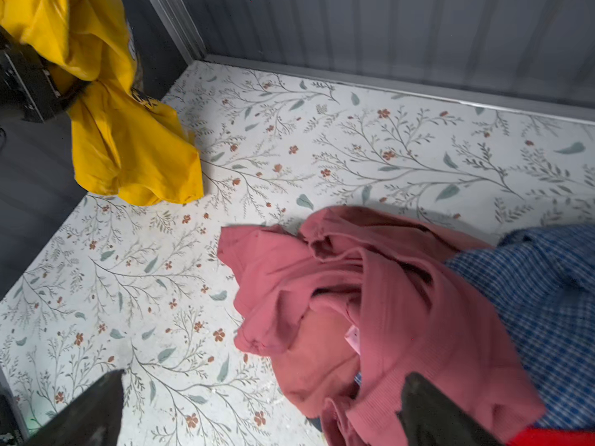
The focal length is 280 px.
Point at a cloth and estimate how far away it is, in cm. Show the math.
Pixel: (578, 286)
Endpoints: (561, 226), (561, 428)
Size in the image = 428 − 226 = 202 px
Actual size ≈ 14.3 cm
Distance = focal length × actual size ÷ size in the image = 280 × 14.3 ÷ 202 = 19.8 cm
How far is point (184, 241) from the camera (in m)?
0.463
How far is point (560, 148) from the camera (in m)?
0.324
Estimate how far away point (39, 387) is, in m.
0.441
